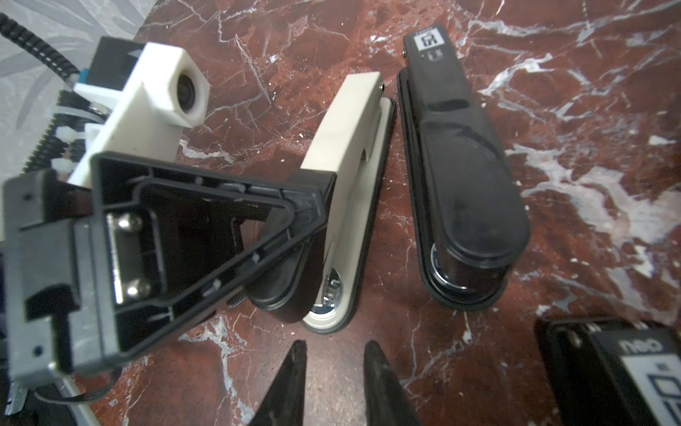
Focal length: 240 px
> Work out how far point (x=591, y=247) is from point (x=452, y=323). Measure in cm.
7.3 centimetres
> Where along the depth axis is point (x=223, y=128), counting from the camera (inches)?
9.9 inches
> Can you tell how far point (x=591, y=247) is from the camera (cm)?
11.4 centimetres
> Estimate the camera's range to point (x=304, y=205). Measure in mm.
97 millimetres
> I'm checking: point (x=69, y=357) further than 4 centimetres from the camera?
yes
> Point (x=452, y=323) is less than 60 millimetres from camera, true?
no
